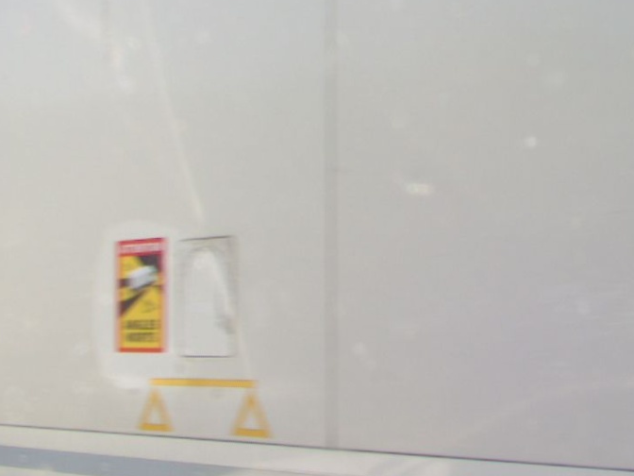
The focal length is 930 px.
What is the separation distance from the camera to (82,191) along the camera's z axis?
7.73 ft

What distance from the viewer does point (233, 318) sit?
200 centimetres

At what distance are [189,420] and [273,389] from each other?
0.24m

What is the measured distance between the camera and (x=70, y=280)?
7.80ft

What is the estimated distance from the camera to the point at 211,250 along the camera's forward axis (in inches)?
81.9

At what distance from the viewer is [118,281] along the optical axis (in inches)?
89.0

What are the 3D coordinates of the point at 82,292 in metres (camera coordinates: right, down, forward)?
(-0.54, 0.13, 2.35)

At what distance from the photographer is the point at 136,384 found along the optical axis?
2.18 m

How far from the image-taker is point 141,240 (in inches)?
86.9

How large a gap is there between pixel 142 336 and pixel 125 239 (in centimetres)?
22

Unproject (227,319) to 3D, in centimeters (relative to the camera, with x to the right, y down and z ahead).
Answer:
(-18, 17, 201)

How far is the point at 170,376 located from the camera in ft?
6.90

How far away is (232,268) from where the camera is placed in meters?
2.00

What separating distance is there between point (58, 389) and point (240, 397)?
59cm

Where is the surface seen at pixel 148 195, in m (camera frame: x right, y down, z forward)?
(-0.36, -0.08, 2.22)
